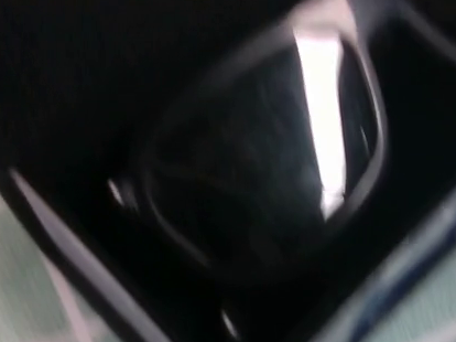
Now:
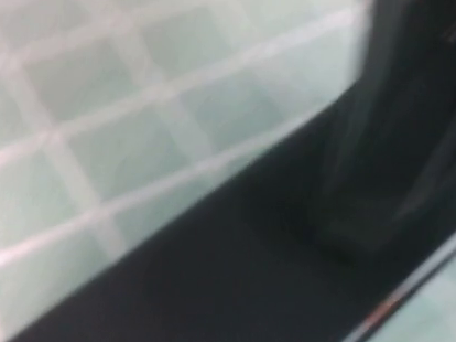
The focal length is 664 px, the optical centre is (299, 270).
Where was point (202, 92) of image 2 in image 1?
out of view
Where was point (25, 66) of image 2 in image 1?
out of view
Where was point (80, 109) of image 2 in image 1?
out of view
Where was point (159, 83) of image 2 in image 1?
out of view
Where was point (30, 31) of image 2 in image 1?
out of view
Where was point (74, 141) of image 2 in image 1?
out of view
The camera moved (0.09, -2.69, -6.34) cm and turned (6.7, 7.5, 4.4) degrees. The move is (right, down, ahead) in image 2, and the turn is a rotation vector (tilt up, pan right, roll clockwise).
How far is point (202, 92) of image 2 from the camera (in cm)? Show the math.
Same point in image 1: out of view, so can't triangulate
Depth by eye ≈ 31.5 cm
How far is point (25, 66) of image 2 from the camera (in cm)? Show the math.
Same point in image 1: out of view, so can't triangulate
Depth by eye ≈ 30.9 cm
